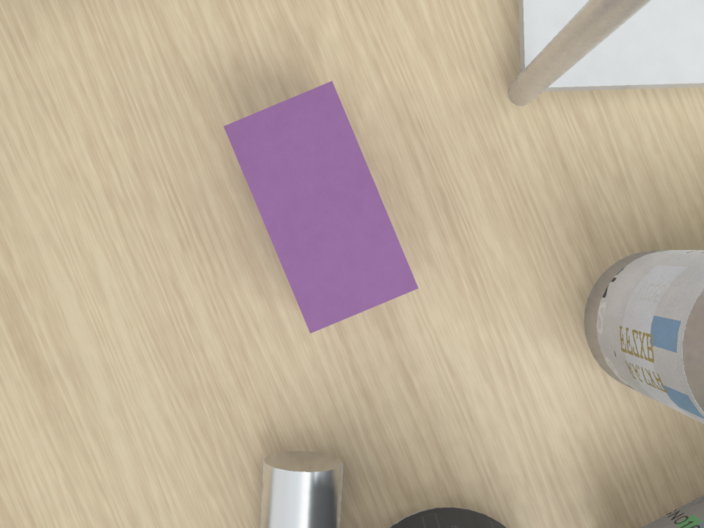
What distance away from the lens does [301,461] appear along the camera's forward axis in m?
0.268

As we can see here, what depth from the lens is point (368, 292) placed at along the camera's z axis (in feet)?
0.759

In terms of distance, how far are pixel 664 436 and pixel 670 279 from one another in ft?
0.285

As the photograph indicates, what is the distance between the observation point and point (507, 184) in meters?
0.281

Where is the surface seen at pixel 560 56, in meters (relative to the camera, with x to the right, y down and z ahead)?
(0.057, -0.056, 0.215)

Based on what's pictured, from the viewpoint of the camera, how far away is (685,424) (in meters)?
0.282

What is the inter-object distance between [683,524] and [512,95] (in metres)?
0.158

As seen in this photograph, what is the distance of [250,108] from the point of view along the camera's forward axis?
28.1cm

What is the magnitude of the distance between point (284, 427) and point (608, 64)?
170mm

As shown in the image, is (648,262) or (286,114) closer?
(286,114)

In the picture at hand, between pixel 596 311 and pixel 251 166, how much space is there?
0.126 meters

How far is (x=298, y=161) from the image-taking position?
23.1cm

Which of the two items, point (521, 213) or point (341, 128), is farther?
point (521, 213)

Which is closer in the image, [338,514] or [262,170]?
[262,170]

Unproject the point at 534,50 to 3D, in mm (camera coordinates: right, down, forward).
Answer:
(63, -73, 273)

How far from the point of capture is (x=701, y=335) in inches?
7.40

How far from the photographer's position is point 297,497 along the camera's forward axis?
0.840 feet
